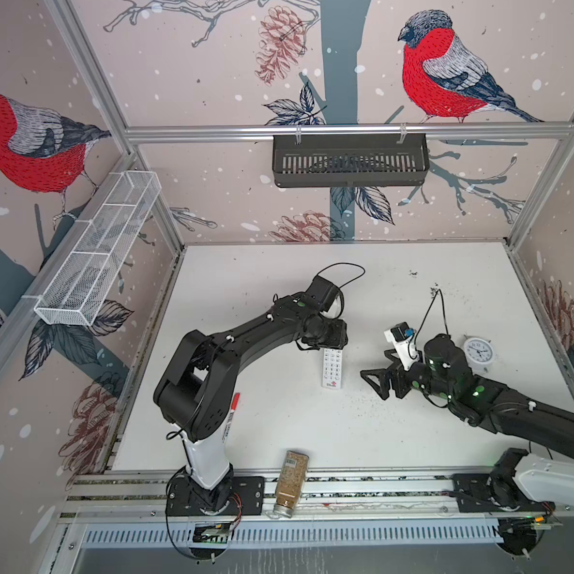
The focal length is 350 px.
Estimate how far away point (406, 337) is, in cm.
72.2
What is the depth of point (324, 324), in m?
0.784
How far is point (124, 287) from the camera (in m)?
0.995
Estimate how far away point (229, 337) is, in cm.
53.2
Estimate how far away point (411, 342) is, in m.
0.711
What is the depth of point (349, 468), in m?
0.802
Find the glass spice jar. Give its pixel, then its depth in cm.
(292, 478), 72.8 cm
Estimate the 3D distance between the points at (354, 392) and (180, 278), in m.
0.692
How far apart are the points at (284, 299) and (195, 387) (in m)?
0.248
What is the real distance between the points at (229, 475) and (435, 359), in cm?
44.6
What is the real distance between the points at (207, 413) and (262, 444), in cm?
40.6
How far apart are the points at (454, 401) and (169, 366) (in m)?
0.484
